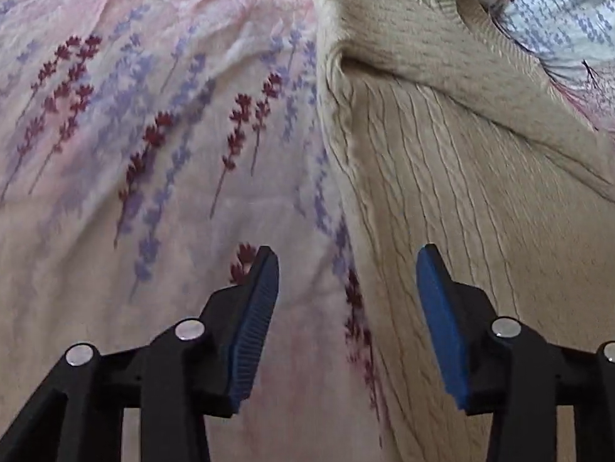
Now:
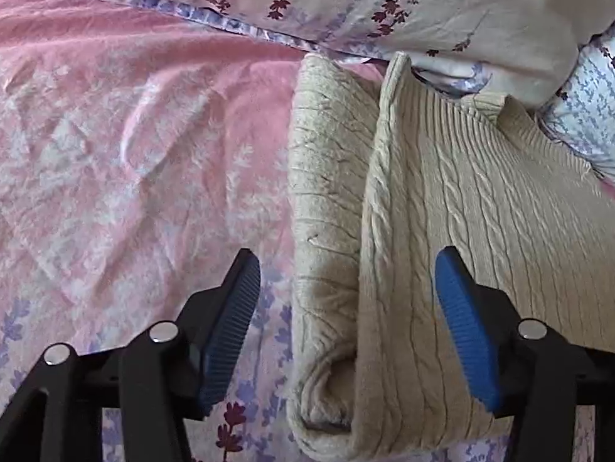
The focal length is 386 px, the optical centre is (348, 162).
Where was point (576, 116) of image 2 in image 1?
[522, 15]
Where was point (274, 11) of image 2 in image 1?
out of view
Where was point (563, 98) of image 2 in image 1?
[510, 0]
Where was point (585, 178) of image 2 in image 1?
[534, 70]
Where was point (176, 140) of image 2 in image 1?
out of view
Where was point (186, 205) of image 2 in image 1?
out of view
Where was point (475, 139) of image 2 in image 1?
[436, 8]
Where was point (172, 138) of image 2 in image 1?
out of view
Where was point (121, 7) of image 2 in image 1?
out of view
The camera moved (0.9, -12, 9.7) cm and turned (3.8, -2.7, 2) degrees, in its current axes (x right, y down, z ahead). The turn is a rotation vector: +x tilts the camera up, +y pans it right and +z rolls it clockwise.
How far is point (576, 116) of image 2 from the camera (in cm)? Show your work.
Same point in image 1: (522, 15)
Lens distortion: too large to triangulate
Estimated depth ≈ 33.4 cm
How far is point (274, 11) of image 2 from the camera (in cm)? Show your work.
Same point in image 1: out of view, so can't triangulate
Estimated depth ≈ 21.1 cm
